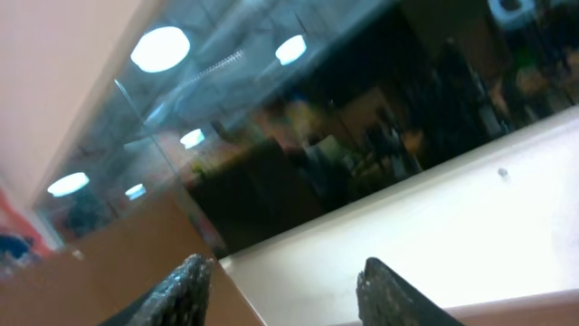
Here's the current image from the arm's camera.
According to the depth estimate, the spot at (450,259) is 0.79 m from the camera.
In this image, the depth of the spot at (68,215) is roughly 2.17 m.
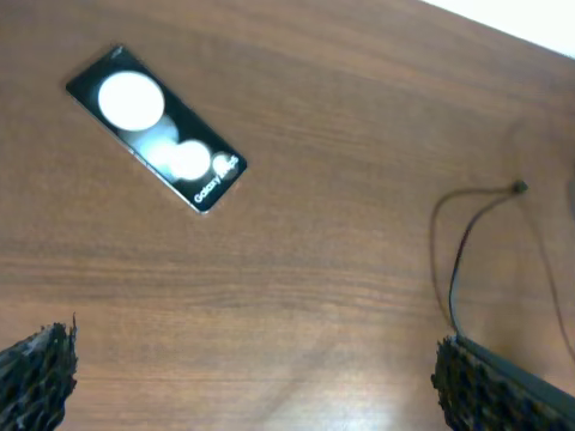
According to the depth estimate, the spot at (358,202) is 0.43 m from the camera.
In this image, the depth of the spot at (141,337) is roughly 0.31 m.
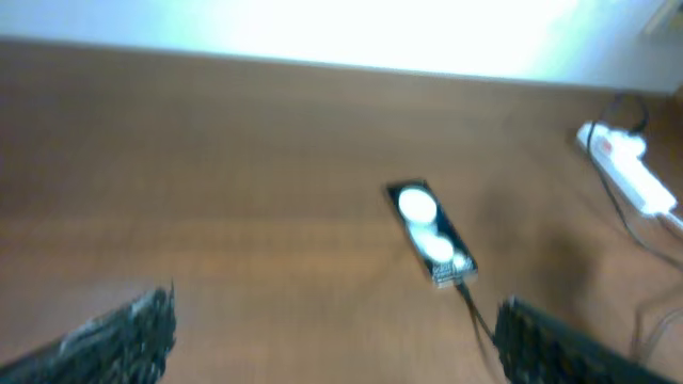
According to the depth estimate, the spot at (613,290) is 0.47 m from the camera.
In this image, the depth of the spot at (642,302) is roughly 0.46 m.
